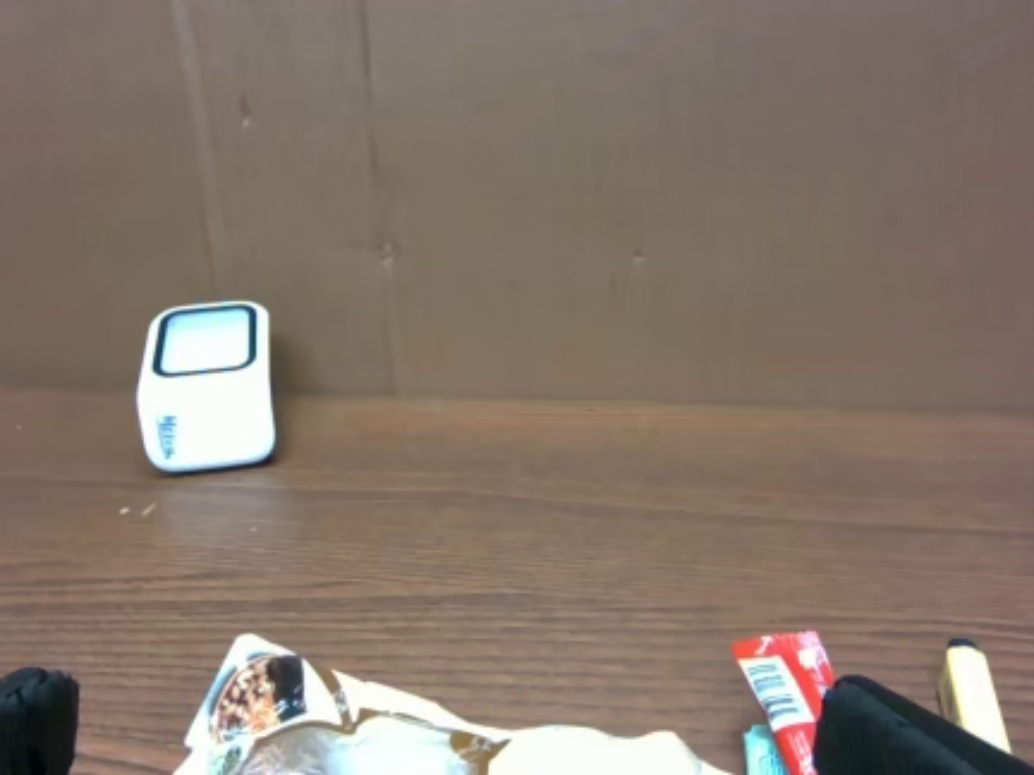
> Depth reading at the red stick packet @ x=781, y=658, in millimeters? Return JSON.
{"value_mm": 297}
> Across, is the white barcode scanner @ x=202, y=391 bigger than 50 millimeters? Return JSON.
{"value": true}
> How much is the distance from the white barcode scanner @ x=202, y=391 to the red stick packet @ x=781, y=658, in millimeters? Return JSON.
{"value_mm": 388}
